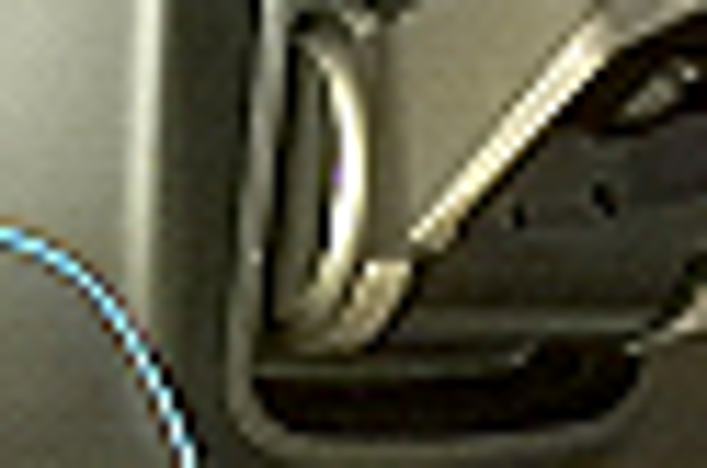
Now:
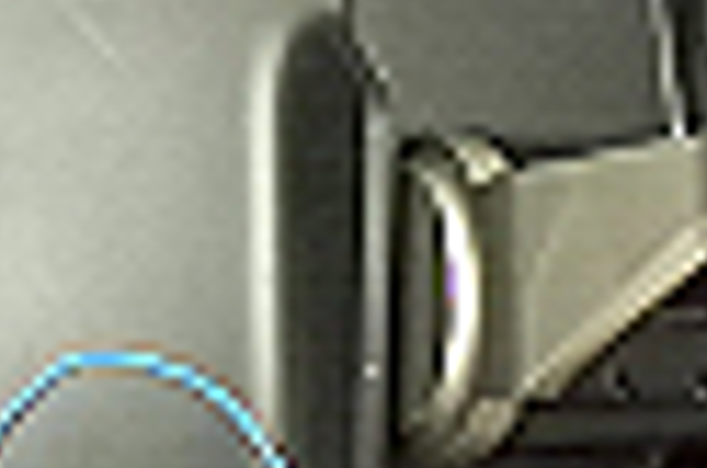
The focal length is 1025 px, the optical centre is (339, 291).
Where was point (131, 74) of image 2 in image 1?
out of view
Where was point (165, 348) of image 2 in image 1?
[26, 222]
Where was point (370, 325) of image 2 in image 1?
[254, 208]
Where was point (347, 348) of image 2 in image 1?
[228, 230]
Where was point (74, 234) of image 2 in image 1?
out of view
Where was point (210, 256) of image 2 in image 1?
[87, 119]
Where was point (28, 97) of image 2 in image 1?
out of view
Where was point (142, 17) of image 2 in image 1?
out of view
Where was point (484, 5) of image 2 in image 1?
out of view
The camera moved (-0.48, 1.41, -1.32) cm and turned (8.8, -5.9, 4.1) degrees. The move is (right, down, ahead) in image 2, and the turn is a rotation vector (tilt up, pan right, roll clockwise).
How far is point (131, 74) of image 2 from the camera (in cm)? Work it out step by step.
Same point in image 1: out of view, so can't triangulate
Estimated depth ≈ 39.2 cm
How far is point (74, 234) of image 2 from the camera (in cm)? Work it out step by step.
Same point in image 1: out of view, so can't triangulate
Estimated depth ≈ 37.9 cm
